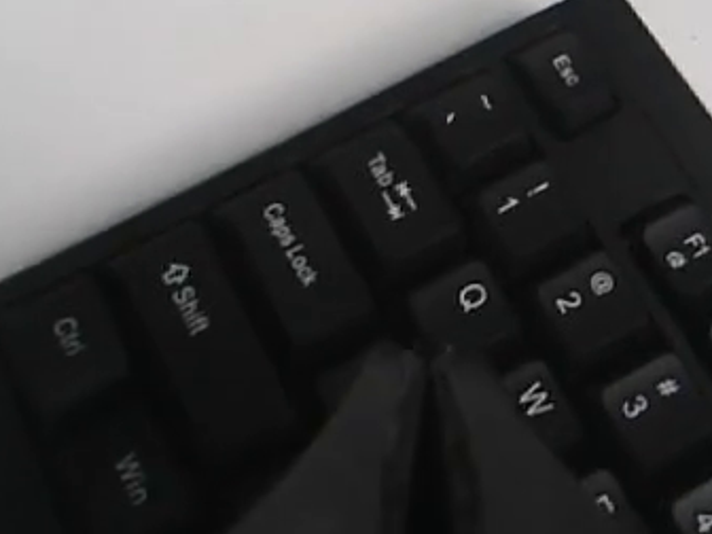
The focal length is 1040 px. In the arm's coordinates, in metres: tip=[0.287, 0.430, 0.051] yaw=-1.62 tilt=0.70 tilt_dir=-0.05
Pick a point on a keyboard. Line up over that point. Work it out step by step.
Keyboard: at (537, 204)
Where the gripper would land: (410, 506)
Gap right in the image ≈ 0.021 m
Gap up in the image ≈ 0.048 m
Image right, in the arm's axes = (cos(yaw), sin(yaw)) = (cos(-1.62), sin(-1.62)) = (-0.049, -0.999)
Image up, in the arm's axes = (-sin(yaw), cos(yaw)) = (0.999, -0.049)
Move = gap right × image right + gap up × image up = 0.021 × (-0.049, -0.999) + 0.048 × (0.999, -0.049) = (0.047, -0.023) m
Goal = tip + move = (0.287, 0.430) + (0.047, -0.023) = (0.334, 0.407) m
Length of the move = √(0.047² + (-0.023)²) = 0.052 m
Lined up already (within 0.02 m)? 0.052 ≥ 0.02, so no
